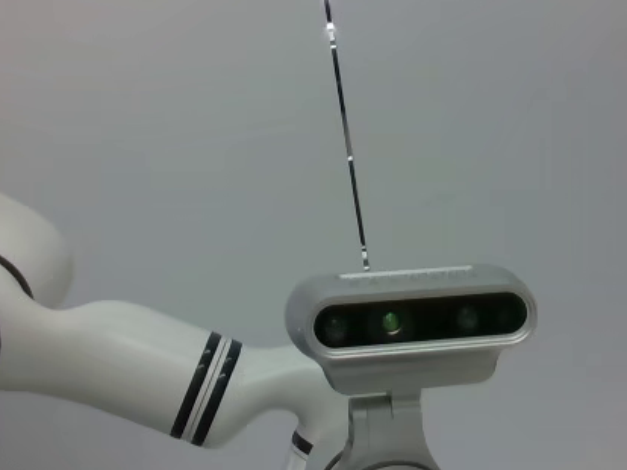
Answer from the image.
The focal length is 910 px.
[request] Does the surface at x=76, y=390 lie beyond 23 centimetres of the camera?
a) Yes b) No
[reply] a
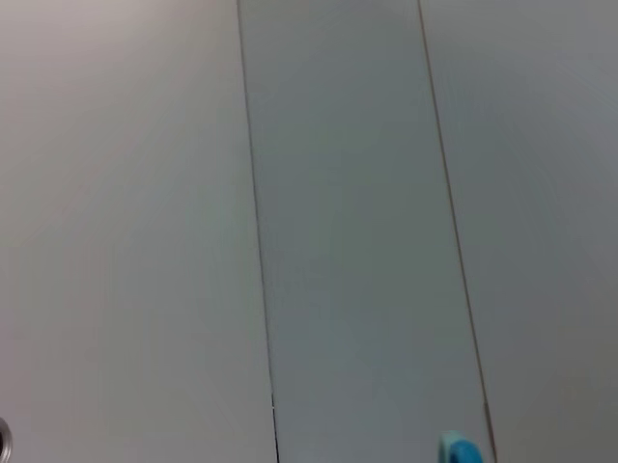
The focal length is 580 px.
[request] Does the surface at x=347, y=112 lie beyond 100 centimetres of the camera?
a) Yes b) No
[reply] b
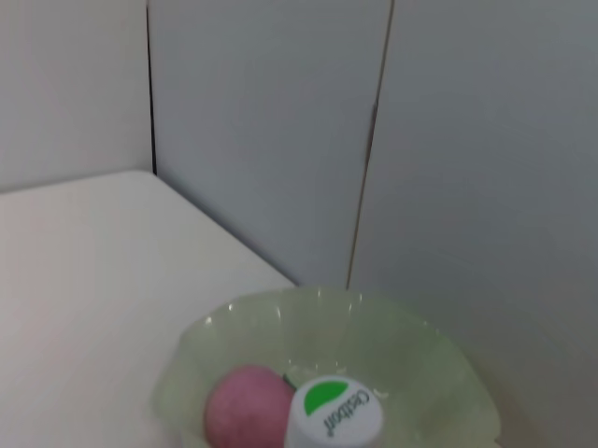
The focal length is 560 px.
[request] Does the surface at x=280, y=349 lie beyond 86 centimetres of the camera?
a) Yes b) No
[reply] b
